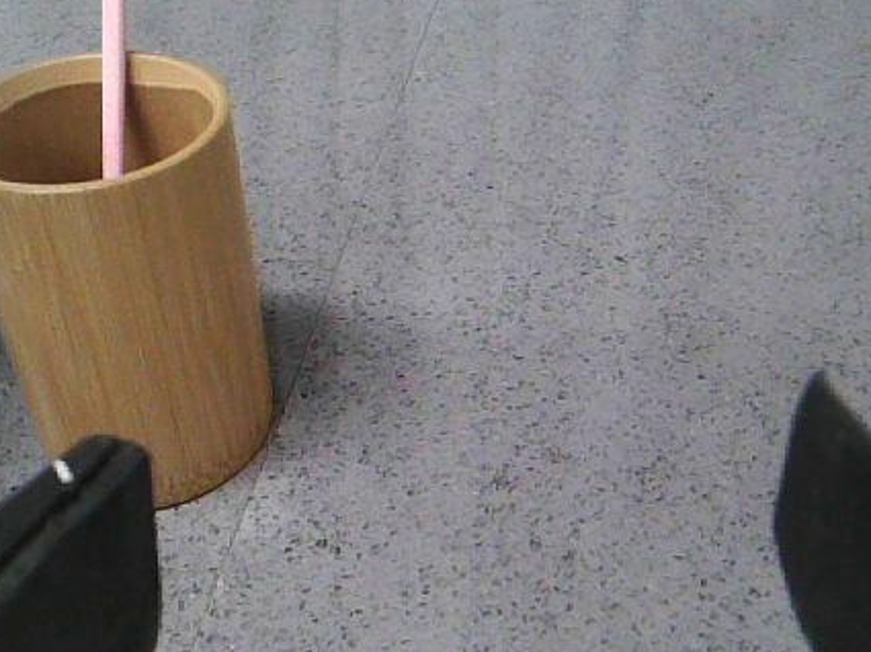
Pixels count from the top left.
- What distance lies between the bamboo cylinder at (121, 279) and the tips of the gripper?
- around 19.1 centimeters
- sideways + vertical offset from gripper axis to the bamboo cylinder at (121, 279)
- 9.3 centimeters to the left, 4.3 centimeters down
